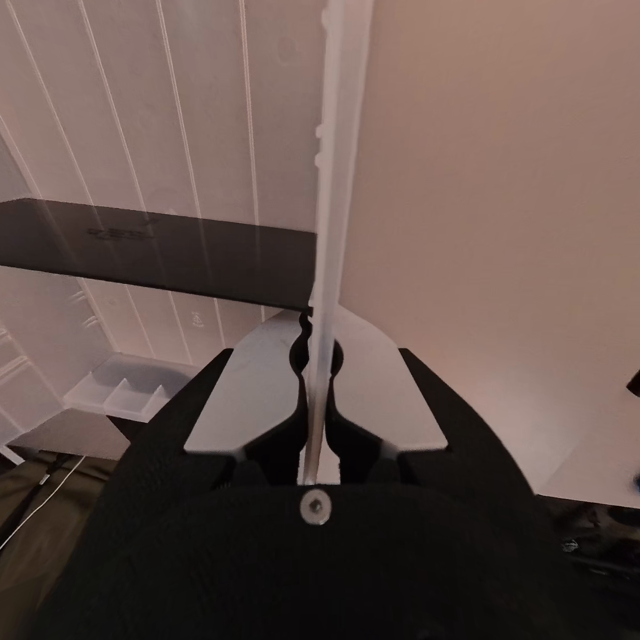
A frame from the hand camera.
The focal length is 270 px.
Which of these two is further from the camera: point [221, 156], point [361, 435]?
point [221, 156]
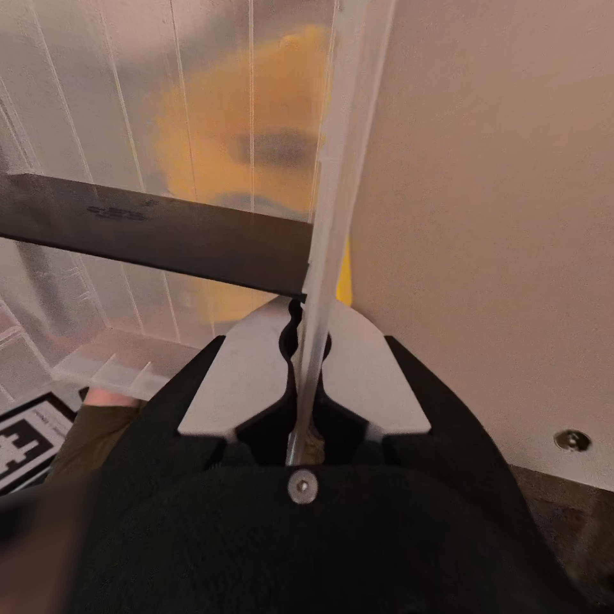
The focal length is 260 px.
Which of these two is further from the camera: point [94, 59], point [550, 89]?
point [550, 89]
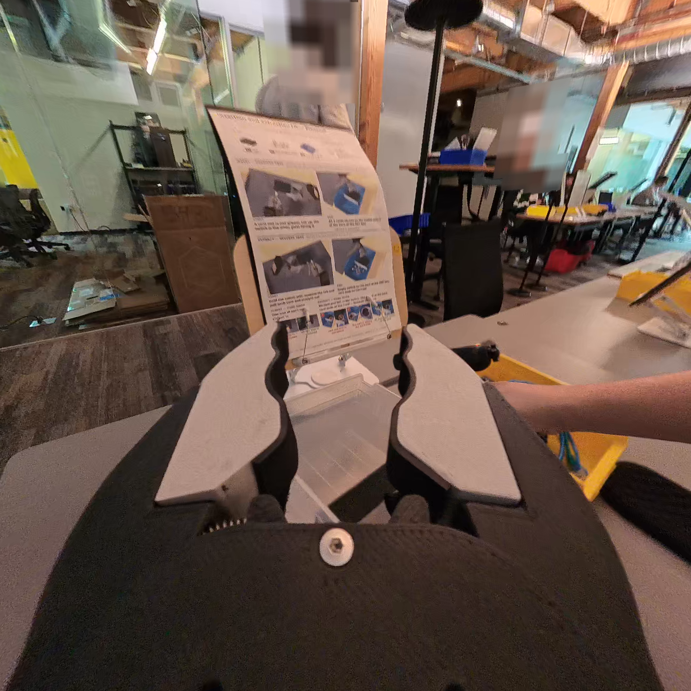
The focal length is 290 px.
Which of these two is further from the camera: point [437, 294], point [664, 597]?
point [437, 294]
